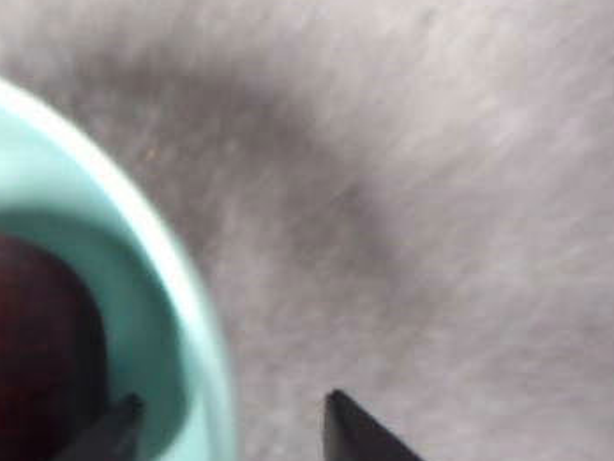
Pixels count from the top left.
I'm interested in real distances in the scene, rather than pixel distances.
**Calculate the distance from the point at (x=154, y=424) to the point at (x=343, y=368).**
I'd say 0.037 m.

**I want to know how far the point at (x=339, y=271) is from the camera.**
0.153 m.

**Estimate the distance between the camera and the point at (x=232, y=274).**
Close to 0.156 m.

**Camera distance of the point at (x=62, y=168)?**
The camera is 0.136 m from the point at (x=62, y=168).

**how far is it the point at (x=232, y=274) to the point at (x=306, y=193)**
Looks like 0.022 m.

